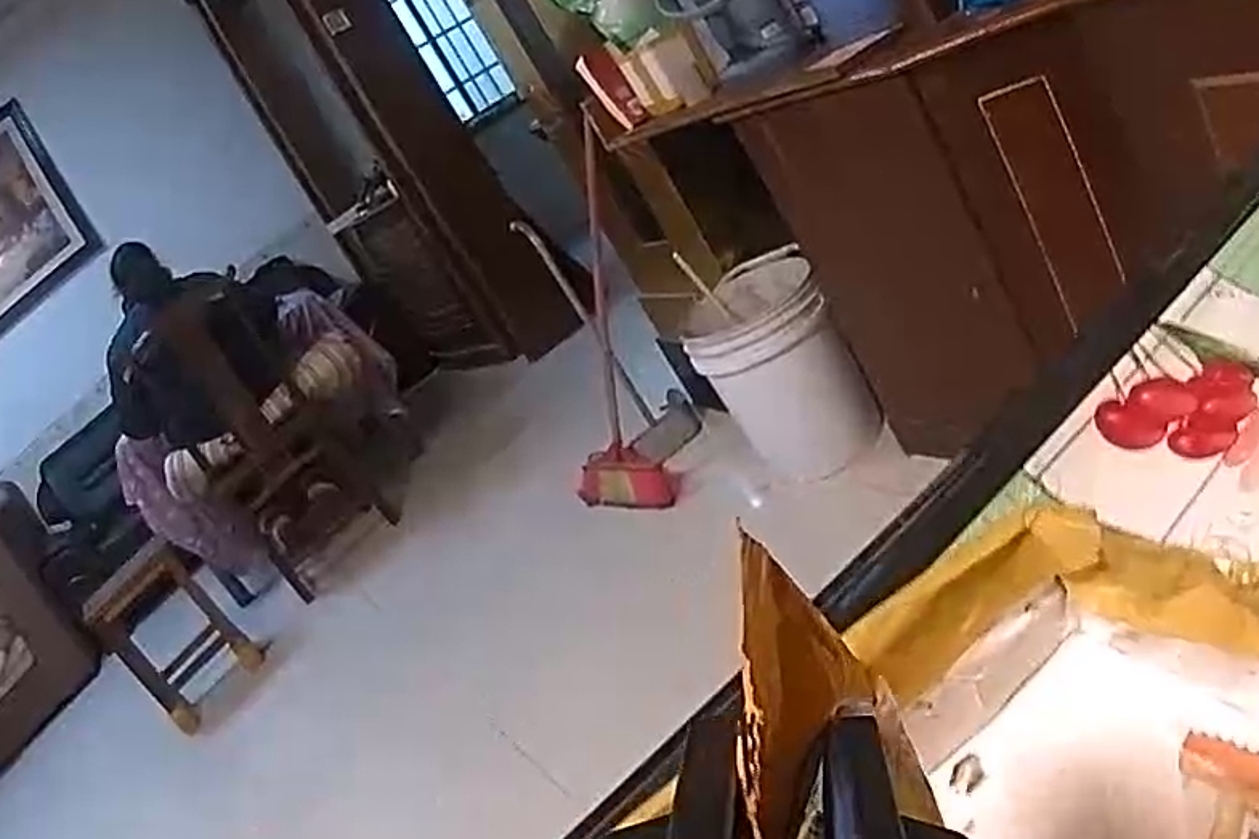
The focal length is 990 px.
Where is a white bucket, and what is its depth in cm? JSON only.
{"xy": [765, 345], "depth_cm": 183.4}
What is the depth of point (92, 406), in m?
3.937
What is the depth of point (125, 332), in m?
2.581
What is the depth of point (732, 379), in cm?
190.7
